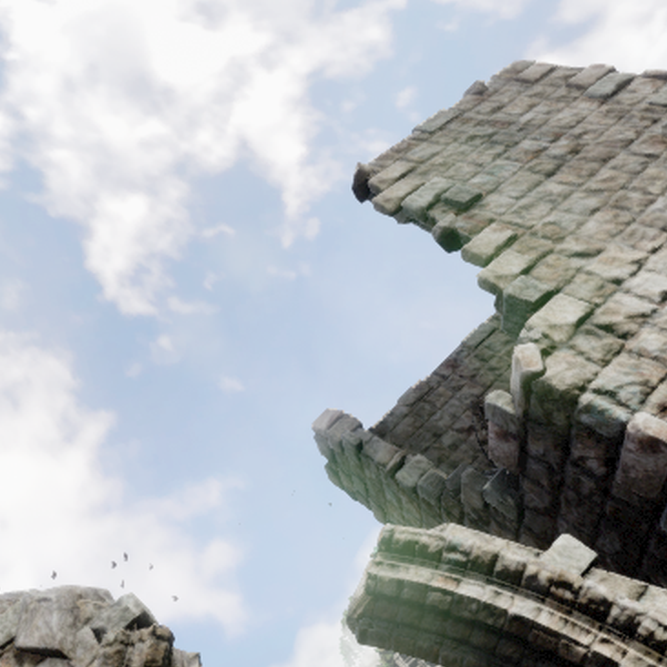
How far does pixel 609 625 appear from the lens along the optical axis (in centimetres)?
386

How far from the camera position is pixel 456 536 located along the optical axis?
427 centimetres

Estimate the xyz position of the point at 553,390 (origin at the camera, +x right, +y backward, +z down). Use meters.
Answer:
(1.90, -5.38, 0.50)

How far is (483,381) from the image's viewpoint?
41.4ft

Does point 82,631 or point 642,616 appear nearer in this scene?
point 642,616

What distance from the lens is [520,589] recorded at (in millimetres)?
4070

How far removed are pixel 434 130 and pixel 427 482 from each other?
529 cm

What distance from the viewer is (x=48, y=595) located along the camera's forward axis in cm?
457

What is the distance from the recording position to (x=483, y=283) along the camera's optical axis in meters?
6.49

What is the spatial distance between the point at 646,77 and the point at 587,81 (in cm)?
77

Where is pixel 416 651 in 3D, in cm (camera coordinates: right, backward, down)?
(57, -426, 226)

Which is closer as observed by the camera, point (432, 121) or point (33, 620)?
point (33, 620)

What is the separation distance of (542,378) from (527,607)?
2103mm

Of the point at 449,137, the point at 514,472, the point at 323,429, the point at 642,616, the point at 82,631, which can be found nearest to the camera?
the point at 642,616

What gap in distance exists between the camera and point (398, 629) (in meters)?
4.32

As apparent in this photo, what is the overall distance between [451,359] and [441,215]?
6.18 meters

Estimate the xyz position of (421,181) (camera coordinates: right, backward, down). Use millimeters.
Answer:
(1173, -8169, -2101)

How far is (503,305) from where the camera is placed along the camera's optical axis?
6265 millimetres

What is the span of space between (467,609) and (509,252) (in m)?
3.92

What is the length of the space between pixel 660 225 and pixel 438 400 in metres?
6.50

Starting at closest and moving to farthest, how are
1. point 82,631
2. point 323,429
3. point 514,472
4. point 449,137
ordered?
point 82,631 → point 514,472 → point 449,137 → point 323,429

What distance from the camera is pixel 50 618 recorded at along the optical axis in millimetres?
4375

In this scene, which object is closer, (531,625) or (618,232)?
(531,625)
